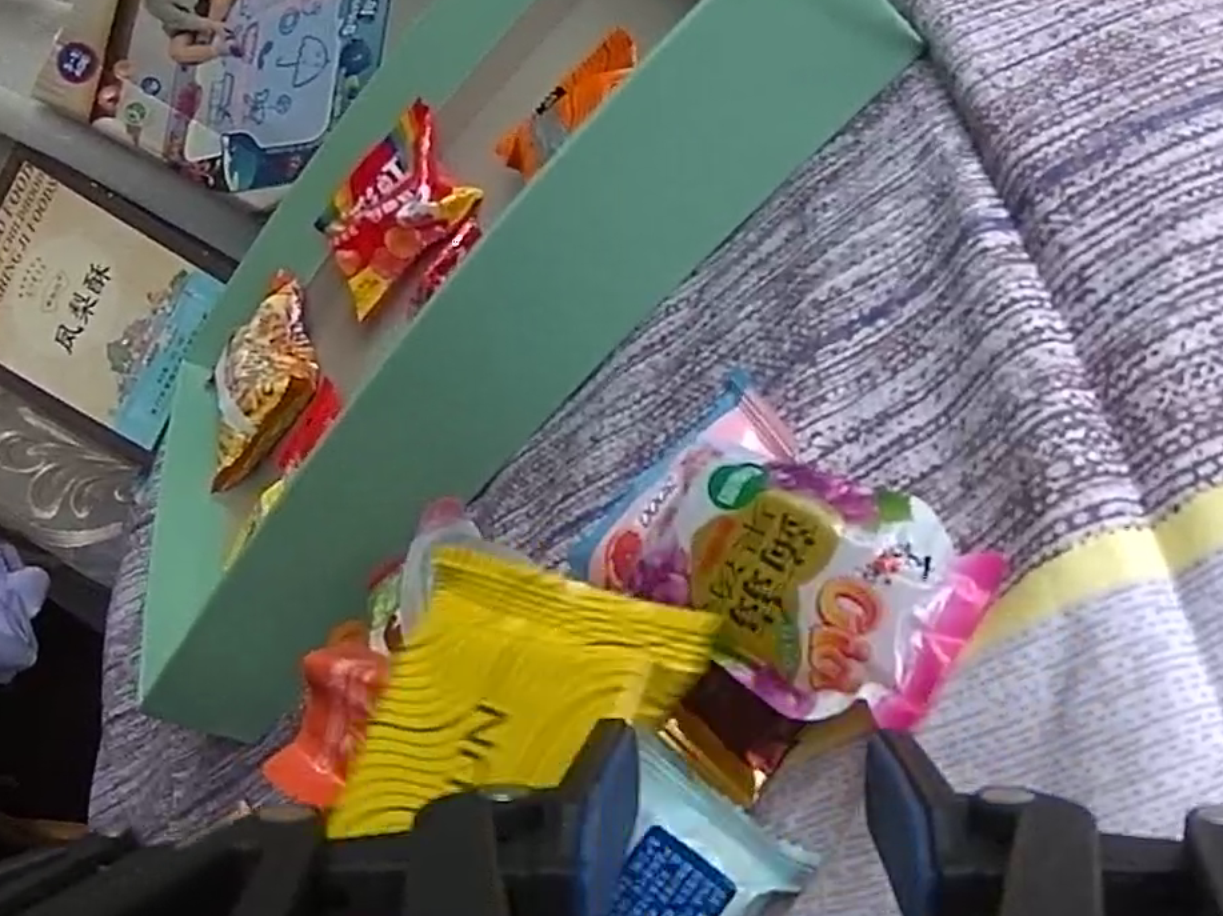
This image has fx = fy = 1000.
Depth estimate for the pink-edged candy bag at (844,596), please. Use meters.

Roughly 0.188 m

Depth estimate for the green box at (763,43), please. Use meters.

Roughly 0.236 m

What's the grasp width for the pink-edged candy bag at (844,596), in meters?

Roughly 0.047 m

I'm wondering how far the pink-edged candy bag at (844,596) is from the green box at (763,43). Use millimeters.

Roughly 146 mm

